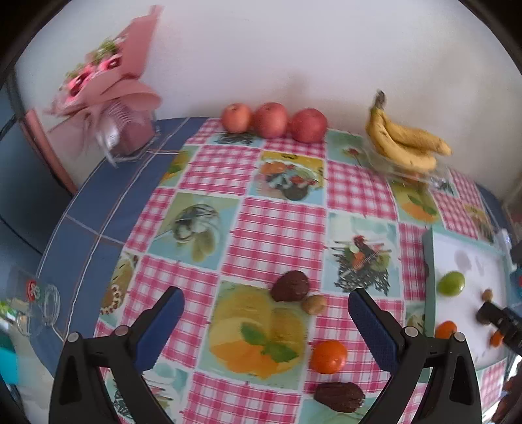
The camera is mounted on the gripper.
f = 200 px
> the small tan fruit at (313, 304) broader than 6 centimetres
no
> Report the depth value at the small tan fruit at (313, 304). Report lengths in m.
0.198 metres
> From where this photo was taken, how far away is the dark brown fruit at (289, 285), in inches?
8.0 inches
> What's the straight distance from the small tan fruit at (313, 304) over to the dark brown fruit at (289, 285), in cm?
3.4 centimetres
